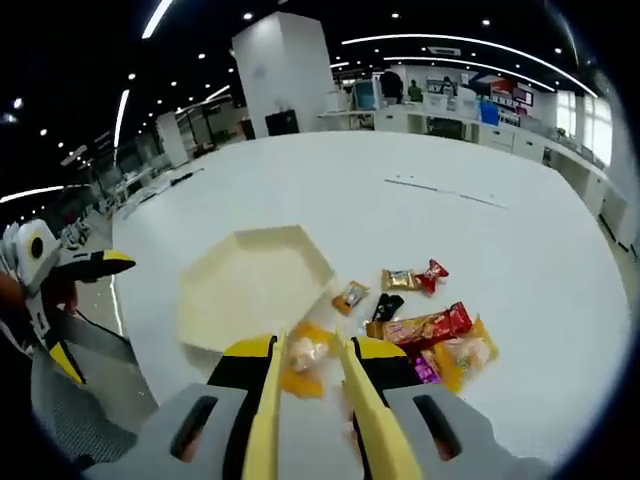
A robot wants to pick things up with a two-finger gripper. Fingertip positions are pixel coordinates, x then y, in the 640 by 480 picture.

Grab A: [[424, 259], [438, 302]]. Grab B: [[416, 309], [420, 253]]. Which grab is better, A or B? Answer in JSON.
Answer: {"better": "A", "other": "slips"}

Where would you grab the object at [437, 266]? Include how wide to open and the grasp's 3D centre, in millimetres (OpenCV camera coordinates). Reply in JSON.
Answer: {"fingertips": [[396, 301], [436, 258]], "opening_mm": 90, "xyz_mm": [124, 40, 229]}

